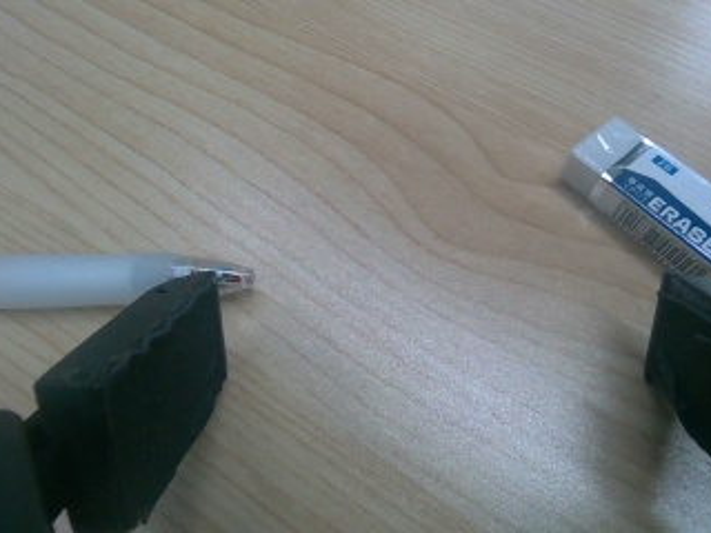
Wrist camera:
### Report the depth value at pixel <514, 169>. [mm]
Roughly 122 millimeters.

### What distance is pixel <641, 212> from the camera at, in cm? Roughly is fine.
About 10 centimeters.

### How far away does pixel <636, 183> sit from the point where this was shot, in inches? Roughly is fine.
Roughly 4 inches.

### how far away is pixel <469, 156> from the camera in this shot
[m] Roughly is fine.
The camera is 0.12 meters from pixel <469, 156>.

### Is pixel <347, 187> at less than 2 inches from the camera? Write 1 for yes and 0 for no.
0

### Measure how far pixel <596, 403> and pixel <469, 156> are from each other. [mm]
My estimate is 67 millimeters.

